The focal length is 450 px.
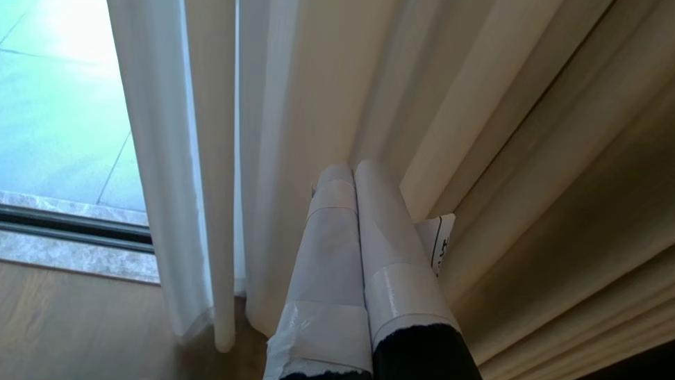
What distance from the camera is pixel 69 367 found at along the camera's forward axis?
3.389ft

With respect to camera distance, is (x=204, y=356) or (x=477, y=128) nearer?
(x=477, y=128)

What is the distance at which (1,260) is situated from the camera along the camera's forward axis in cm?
111.6

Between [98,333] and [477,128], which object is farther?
[98,333]

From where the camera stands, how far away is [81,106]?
4.711ft

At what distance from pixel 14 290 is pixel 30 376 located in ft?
0.756

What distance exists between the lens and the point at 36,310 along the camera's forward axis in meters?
1.084

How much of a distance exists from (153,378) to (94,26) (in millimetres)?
1285

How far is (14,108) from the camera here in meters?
1.382

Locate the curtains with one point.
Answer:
(275, 126)

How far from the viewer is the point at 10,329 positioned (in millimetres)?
1041

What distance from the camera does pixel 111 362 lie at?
1064 millimetres

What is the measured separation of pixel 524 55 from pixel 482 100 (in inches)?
2.35

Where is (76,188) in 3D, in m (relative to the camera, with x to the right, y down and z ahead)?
(-0.775, -0.004, 1.289)

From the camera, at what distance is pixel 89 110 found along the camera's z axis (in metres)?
1.436

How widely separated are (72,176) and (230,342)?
2.324 feet

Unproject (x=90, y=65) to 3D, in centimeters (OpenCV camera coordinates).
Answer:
(-86.6, -43.5, 153.6)
